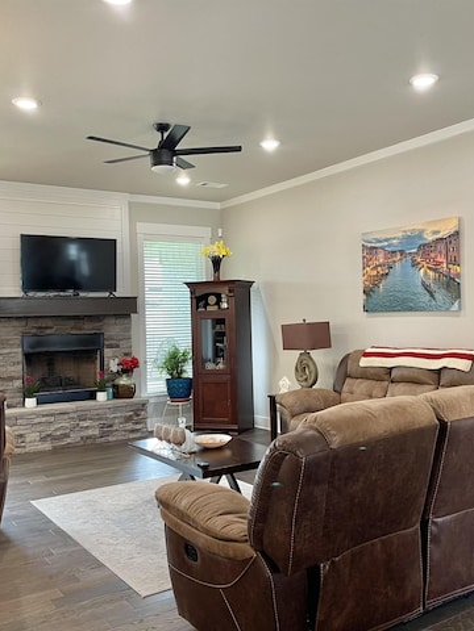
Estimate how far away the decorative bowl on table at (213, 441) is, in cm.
427.3
